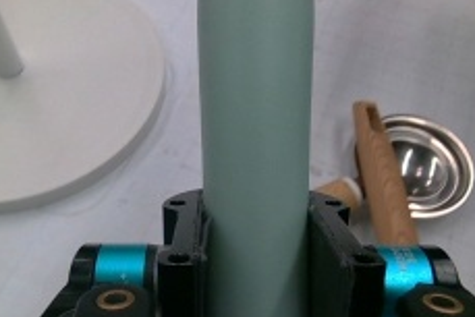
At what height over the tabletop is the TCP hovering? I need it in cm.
14
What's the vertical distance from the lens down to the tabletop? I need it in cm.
24
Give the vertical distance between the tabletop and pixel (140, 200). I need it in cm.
0
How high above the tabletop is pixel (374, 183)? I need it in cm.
3
